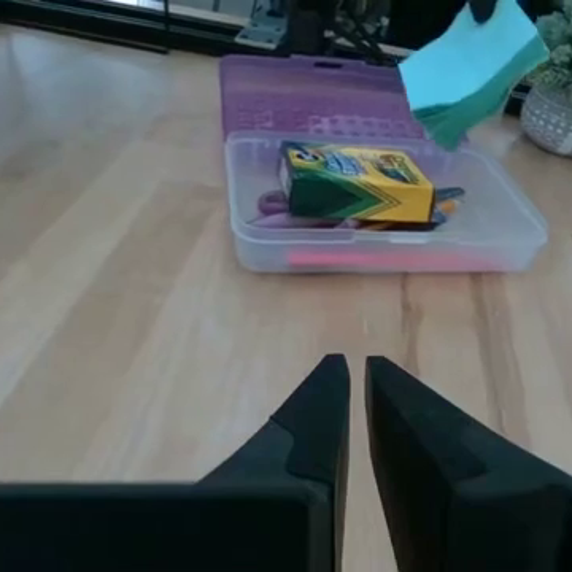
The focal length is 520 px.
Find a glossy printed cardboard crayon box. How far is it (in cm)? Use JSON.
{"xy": [359, 181], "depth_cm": 34.0}
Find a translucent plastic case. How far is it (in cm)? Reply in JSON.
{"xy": [498, 253], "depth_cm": 34.3}
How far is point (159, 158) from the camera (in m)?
0.417
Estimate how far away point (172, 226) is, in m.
0.350
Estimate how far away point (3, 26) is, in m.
0.589
